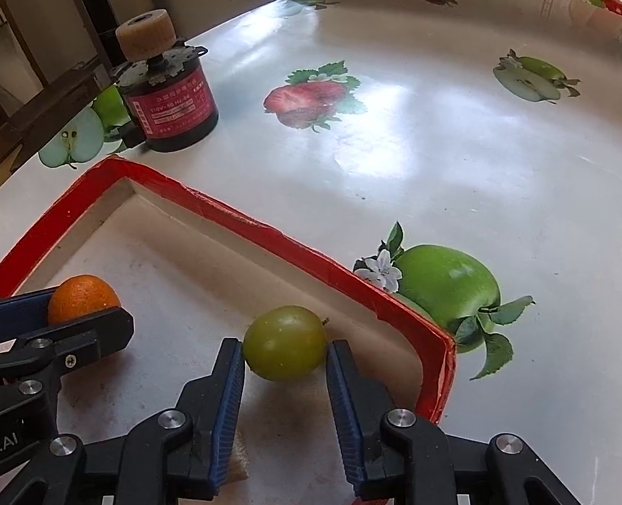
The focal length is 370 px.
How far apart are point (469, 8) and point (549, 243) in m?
0.294

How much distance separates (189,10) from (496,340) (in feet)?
6.309

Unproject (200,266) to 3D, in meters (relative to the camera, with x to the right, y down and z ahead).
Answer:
(-0.052, 0.007, 0.168)

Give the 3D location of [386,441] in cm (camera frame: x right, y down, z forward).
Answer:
(1.8, 4.2, 7.3)

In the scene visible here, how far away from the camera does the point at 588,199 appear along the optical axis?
16.9 cm

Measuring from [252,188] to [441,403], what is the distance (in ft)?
0.482

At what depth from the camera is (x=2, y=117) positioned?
1.245m

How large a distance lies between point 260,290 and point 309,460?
0.243 ft

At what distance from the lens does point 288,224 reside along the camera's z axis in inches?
7.10

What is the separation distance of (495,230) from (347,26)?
263 mm

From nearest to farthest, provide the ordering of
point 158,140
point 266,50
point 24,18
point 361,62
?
point 158,140 → point 361,62 → point 266,50 → point 24,18

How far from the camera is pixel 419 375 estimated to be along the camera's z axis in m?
0.129

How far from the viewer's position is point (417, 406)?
116 millimetres

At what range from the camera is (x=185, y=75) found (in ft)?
0.641

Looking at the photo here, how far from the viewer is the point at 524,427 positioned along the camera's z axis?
0.113m

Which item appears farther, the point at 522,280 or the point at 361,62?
the point at 361,62

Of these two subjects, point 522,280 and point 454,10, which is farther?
point 454,10

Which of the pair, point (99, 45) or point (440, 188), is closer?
point (440, 188)

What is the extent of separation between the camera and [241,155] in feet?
0.706

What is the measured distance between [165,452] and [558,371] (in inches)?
5.79

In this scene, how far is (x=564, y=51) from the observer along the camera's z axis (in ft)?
0.861

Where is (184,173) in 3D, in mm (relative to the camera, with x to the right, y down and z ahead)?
(-78, -50, 214)

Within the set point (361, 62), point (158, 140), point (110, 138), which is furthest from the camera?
point (361, 62)
